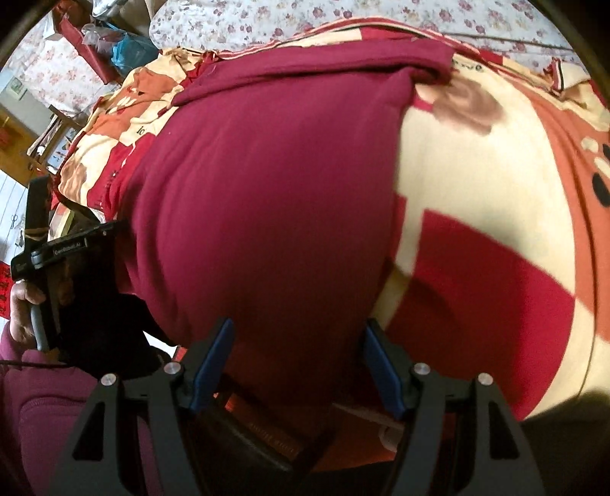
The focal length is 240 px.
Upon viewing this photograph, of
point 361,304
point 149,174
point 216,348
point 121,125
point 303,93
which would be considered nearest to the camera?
point 216,348

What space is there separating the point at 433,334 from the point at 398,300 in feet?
0.085

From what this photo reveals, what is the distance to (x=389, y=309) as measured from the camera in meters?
0.111

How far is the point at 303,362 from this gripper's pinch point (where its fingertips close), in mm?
23

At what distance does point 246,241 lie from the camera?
5.93 inches

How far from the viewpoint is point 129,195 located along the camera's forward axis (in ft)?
0.841

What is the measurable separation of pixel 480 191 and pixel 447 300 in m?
0.069

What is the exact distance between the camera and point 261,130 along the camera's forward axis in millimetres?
181

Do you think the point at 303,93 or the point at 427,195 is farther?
the point at 303,93

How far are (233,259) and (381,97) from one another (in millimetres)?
169

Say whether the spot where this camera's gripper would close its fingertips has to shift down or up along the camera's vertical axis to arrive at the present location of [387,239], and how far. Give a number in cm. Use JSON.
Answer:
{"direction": "up", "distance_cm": 4.7}

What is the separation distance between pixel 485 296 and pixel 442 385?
5.8 centimetres

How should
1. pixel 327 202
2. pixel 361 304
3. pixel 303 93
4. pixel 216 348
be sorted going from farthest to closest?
pixel 303 93 → pixel 327 202 → pixel 361 304 → pixel 216 348

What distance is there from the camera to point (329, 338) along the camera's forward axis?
11.9 cm

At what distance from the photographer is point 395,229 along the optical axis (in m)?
0.116

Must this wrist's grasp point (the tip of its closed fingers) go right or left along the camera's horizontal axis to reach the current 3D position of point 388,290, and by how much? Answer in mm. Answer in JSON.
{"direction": "right", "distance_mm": 47}

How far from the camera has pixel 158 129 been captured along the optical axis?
29.9 cm

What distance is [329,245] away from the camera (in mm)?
127

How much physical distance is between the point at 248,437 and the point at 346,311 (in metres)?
0.280

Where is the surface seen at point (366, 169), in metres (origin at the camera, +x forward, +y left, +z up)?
(0.130, -0.043, 0.055)

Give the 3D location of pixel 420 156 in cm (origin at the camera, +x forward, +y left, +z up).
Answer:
(12.1, -7.9, 6.5)

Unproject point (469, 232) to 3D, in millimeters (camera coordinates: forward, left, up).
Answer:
(100, -94, 15)

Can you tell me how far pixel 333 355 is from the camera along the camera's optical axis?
0.117 meters

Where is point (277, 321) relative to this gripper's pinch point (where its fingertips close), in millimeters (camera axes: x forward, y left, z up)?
(2, 11, 1)

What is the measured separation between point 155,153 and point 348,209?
0.924 ft

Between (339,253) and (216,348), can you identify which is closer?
(216,348)

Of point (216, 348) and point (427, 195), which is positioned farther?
point (427, 195)
